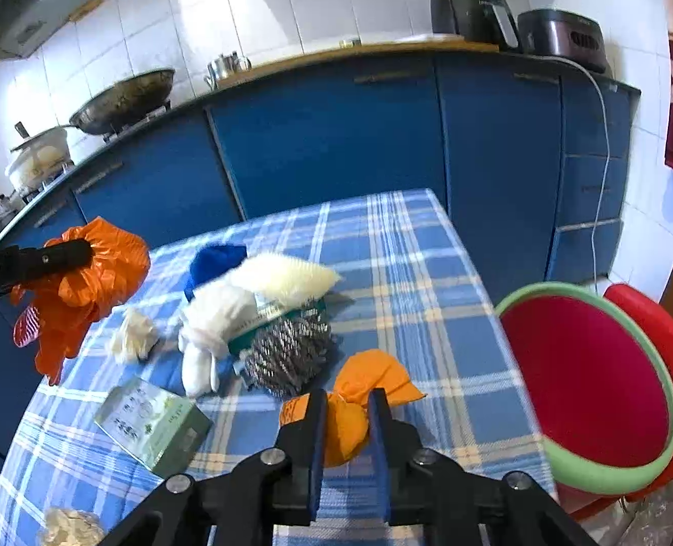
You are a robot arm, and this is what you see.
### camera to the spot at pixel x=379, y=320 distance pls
Approximately 240 millimeters.

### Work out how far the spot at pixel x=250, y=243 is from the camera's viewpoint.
Approximately 416 millimeters.

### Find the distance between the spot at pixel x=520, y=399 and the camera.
Approximately 154 millimeters.

